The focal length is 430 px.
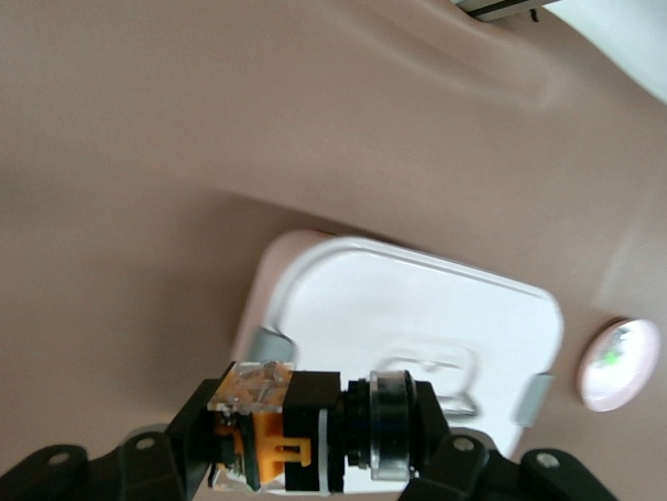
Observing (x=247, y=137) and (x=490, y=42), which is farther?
(x=490, y=42)

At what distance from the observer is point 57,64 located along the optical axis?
0.355m

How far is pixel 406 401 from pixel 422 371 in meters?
0.277

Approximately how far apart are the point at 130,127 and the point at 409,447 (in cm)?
37.3

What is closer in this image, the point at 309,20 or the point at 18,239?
the point at 18,239

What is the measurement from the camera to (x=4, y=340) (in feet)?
1.301

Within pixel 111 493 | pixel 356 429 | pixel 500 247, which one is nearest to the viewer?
pixel 111 493

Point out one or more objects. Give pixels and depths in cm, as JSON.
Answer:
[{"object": "orange switch", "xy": [274, 444], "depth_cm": 12.7}]

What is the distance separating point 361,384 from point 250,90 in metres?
0.353

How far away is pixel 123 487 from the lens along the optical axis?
91mm

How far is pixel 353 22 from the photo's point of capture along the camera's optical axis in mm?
433

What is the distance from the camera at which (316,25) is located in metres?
0.421

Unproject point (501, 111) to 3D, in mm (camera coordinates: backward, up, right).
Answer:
(-530, 174, 211)

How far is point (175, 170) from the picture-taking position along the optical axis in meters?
0.411

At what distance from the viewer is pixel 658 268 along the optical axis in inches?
29.72

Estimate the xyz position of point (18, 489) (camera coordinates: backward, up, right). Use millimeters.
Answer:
(-94, -52, -68)

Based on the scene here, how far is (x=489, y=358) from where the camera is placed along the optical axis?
0.421 meters

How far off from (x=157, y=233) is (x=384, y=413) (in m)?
0.353
